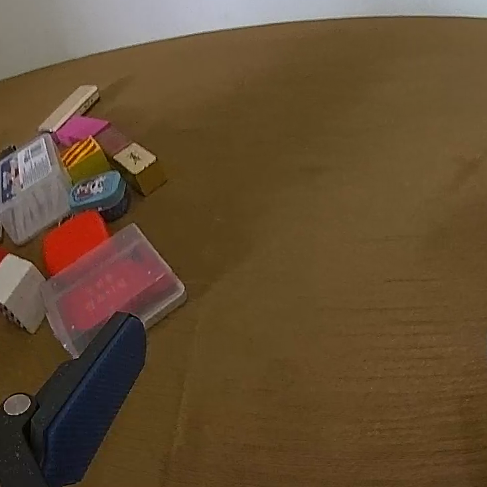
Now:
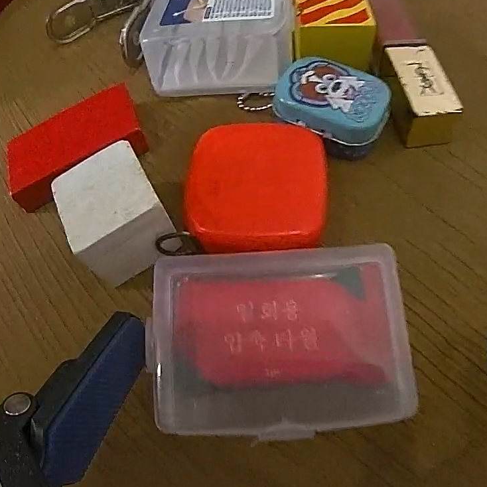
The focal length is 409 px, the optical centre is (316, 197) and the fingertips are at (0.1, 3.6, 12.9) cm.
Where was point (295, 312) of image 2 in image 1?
[111, 278]
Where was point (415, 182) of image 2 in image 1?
[156, 207]
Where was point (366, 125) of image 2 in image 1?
[112, 192]
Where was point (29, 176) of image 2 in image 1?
out of view
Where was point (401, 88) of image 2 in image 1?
[125, 168]
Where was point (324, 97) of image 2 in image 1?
[89, 192]
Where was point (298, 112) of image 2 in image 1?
[81, 206]
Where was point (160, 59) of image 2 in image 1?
[10, 222]
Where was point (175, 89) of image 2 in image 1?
[25, 238]
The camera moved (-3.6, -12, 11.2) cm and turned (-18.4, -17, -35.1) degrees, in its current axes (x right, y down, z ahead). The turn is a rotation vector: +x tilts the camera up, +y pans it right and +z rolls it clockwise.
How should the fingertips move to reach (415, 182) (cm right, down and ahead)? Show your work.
In image 1: (156, 207)
Lens distortion: small
Without the rotation = (156, 207) rotated by (18.4, 17, 35.1) degrees = (335, 22)
Disparity in y = 22 - 182 = -160 px
Pixels from centre = 22 - 197 = -175 px
Depth = (focal length · move down - pixels from centre · move ahead) / disparity = (409 · (-12) - (-175) · 11.2) / (-160) = (-4908 - (-1960)) / (-160) = -2948 / (-160) = 18.4 cm
Right of the camera = (x - centre x) · depth / focal length = (415 - 316) · 18.4 / 409 = 4.5 cm
Down from the camera = (y - centre y) · depth / focal length = (182 - 197) · 18.4 / 409 = -0.7 cm
Offset = (right, down, depth) - fingertips = (4.5, -0.7, 18.4) - (0.1, 3.6, 12.9) = (4.4, -4.3, 5.5) cm
Would closing now pinch that exact spot? no
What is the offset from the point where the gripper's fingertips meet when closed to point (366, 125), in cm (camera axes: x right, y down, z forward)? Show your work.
In image 1: (112, 192)
Lens distortion: too large to triangulate
Depth by eye ≈ 15.8 cm
Right of the camera = (x - centre x) · depth / focal length = (366 - 316) · 15.8 / 409 = 1.9 cm
Down from the camera = (y - centre y) · depth / focal length = (125 - 197) · 15.8 / 409 = -2.8 cm
Offset = (right, down, depth) - fingertips = (1.9, -2.8, 15.8) - (0.1, 3.6, 12.9) = (1.8, -6.4, 2.9) cm
Would closing now pinch that exact spot? no
